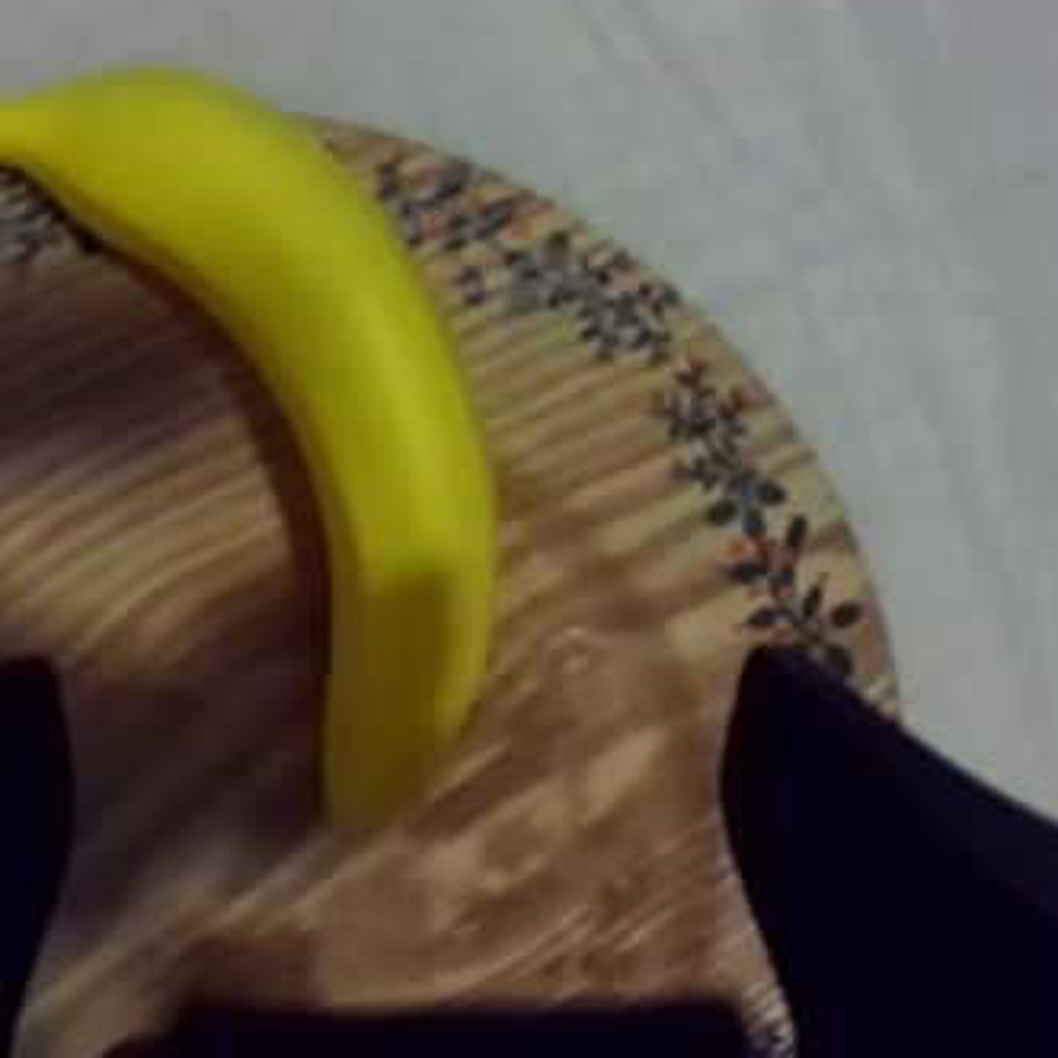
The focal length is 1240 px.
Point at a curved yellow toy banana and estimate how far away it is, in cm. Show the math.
Location: (334, 401)
Edge pixels: (80, 79), (475, 699)
Size in pixels = √((475 − 80)² + (699 − 79)²) = 735 px
Actual size ≈ 13.6 cm
Distance from the camera = focal length × actual size ÷ size in pixels = 1240 × 13.6 ÷ 735 = 22.9 cm
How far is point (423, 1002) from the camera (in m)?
0.255
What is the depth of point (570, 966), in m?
0.263
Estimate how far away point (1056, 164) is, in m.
0.311
